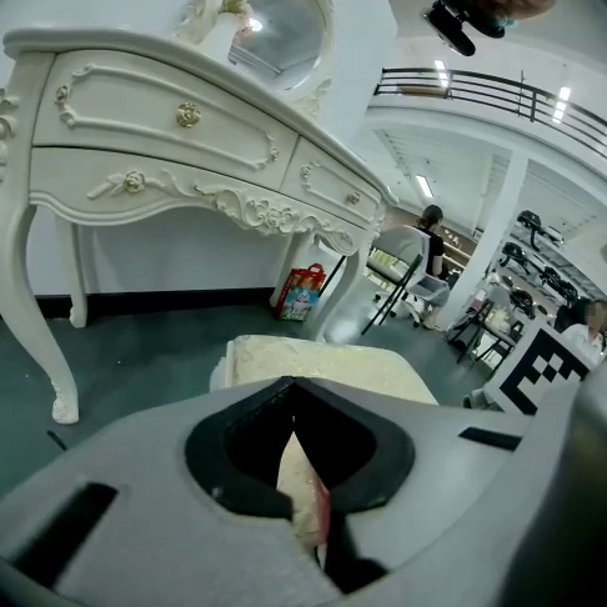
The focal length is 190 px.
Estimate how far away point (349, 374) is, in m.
0.241
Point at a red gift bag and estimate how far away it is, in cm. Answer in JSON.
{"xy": [297, 299], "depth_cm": 98.0}
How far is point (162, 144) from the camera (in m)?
0.178
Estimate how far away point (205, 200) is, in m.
0.266
